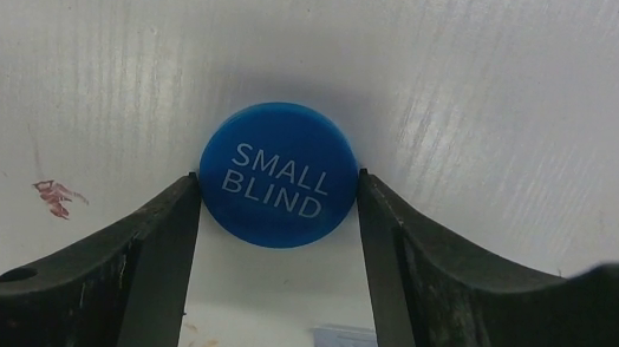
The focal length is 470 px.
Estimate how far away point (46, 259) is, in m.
0.08
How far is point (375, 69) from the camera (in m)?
0.14
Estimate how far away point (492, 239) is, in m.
0.16
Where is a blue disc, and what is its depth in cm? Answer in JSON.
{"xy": [279, 169], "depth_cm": 14.2}
